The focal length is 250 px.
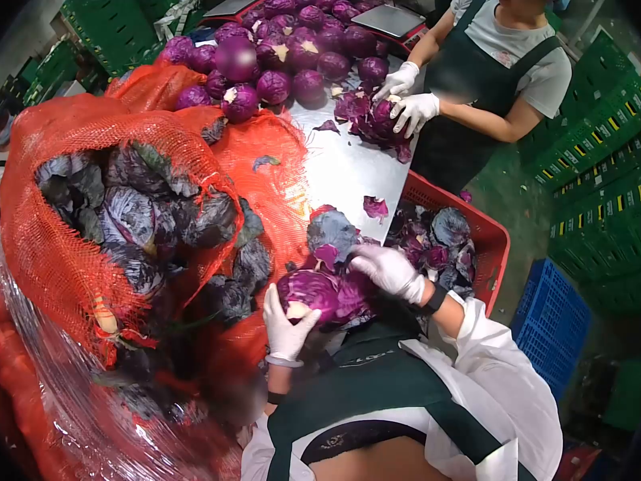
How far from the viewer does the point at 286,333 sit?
1.375 feet

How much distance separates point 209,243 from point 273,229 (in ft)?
0.670

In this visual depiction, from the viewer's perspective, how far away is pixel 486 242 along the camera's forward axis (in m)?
0.876

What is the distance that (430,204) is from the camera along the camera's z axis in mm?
993

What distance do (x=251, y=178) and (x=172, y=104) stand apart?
0.421 metres

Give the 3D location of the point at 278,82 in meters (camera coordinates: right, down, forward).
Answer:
(-0.123, -0.454, 0.598)

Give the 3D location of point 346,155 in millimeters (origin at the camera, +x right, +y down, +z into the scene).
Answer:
(70, -230, 640)

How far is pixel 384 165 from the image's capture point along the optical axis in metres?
0.631

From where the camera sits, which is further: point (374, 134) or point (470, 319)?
point (374, 134)

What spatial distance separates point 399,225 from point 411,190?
0.644 ft

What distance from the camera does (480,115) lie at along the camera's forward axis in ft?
1.531

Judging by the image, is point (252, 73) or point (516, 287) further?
point (516, 287)

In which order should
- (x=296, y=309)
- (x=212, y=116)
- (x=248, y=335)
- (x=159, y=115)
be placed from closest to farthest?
(x=159, y=115)
(x=296, y=309)
(x=248, y=335)
(x=212, y=116)

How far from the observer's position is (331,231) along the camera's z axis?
1.892 feet

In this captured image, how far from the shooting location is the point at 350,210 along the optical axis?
0.590 metres

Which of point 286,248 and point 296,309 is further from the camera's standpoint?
point 286,248

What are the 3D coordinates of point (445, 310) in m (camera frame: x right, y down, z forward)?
(0.204, 0.115, 0.355)

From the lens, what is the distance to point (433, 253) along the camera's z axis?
89.7 centimetres

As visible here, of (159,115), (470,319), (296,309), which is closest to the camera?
(159,115)

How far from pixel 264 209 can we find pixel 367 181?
0.274 m

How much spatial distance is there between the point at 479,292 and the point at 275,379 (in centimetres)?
84.9

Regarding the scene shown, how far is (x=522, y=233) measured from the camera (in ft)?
4.472

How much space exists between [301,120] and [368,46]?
0.370 m
